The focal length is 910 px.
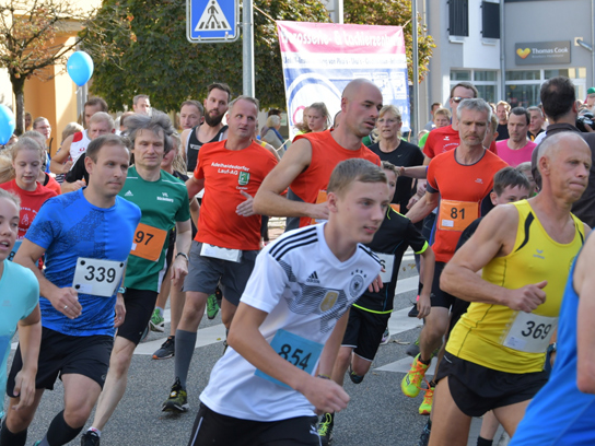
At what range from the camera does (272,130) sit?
13674mm

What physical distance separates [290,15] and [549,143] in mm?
14836

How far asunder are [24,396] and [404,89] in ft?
39.1

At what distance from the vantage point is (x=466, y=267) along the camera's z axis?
12.1 feet

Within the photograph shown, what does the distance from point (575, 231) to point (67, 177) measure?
14.8 ft

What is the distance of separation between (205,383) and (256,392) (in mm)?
3265

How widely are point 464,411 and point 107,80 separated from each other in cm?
1634

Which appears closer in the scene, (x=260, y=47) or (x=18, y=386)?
(x=18, y=386)

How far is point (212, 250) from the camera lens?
6.20m

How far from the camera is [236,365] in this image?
130 inches

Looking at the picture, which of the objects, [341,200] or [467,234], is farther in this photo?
[467,234]

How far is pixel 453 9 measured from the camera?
34807mm

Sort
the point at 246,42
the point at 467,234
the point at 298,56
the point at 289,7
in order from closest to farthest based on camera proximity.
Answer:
the point at 467,234 → the point at 246,42 → the point at 298,56 → the point at 289,7

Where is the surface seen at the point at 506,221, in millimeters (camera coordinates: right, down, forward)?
(831, -6, 3669)

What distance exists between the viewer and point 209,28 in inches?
382

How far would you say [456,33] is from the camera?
3528 centimetres

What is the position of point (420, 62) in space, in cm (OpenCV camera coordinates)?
(391, -511, 2930)

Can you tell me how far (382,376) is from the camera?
682 cm

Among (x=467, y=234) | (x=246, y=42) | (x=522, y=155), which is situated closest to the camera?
(x=467, y=234)

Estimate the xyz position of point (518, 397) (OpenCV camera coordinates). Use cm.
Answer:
(93, 73, 387)

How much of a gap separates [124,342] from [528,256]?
252 centimetres

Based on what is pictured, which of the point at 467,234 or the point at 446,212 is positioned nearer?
the point at 467,234

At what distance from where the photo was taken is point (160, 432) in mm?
5427
